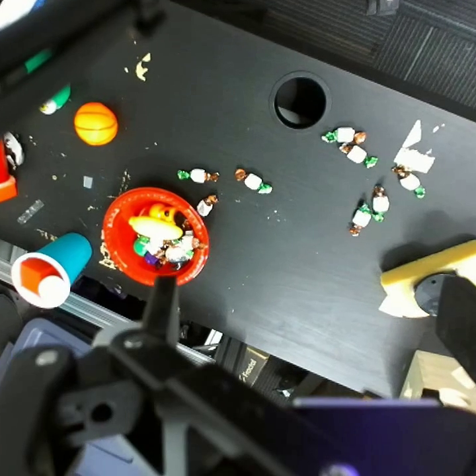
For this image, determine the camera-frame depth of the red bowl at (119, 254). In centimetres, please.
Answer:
79.4 cm.
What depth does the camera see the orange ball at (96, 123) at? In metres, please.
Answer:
0.722 m.
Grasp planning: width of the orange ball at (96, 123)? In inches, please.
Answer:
2.6 in.
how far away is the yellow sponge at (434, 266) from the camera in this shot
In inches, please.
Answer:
28.1 in.
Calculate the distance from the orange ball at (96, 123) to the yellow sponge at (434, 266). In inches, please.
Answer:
21.3 in.
